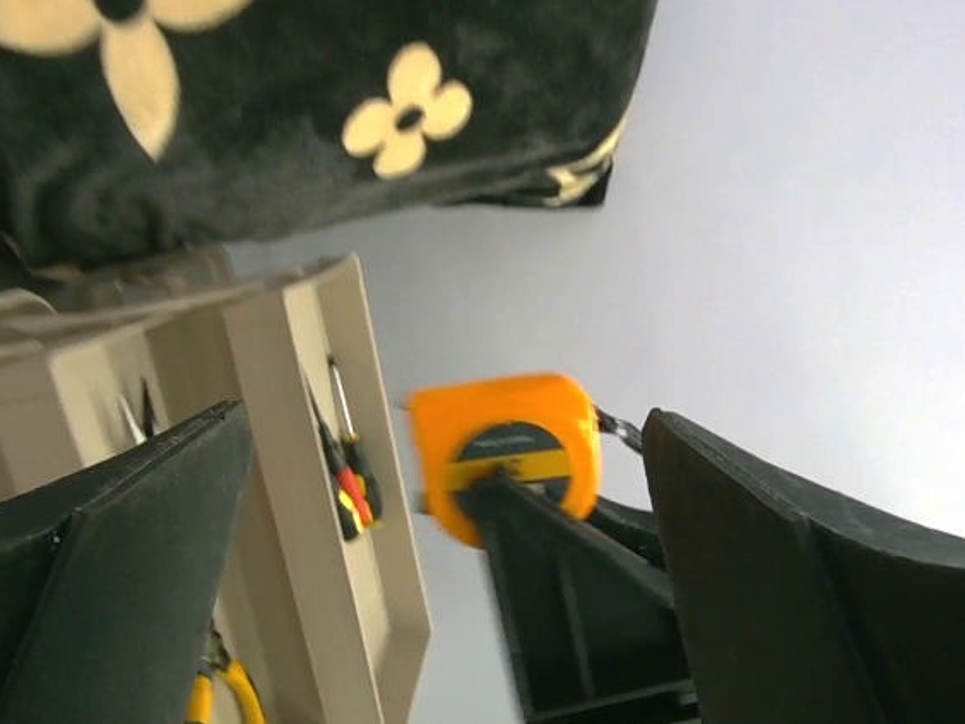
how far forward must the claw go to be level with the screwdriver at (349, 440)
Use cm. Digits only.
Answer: 21.7
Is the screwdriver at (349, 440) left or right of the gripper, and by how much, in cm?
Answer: 8.9 to the left
